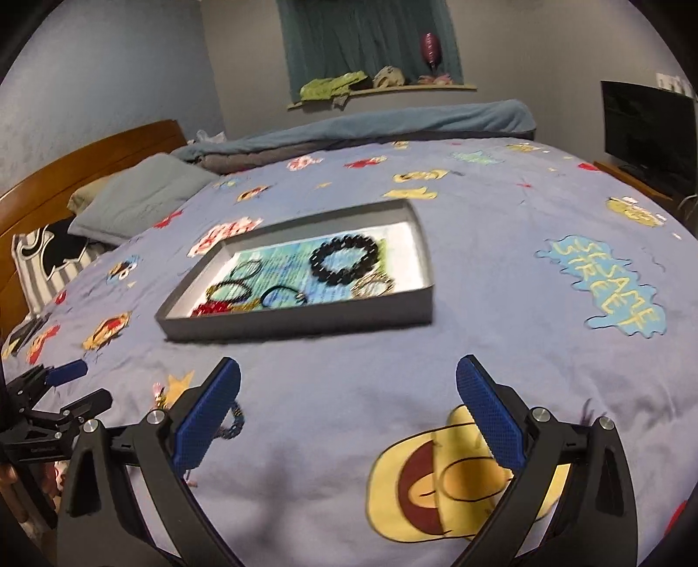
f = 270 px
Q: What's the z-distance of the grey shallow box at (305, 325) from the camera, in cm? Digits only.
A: 21.5
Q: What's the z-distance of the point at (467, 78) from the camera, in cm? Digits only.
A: 155.1
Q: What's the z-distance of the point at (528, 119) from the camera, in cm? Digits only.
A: 80.0
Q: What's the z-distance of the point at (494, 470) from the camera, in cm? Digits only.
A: 10.1
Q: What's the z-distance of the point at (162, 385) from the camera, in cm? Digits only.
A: 20.4
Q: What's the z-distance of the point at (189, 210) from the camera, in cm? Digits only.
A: 74.2
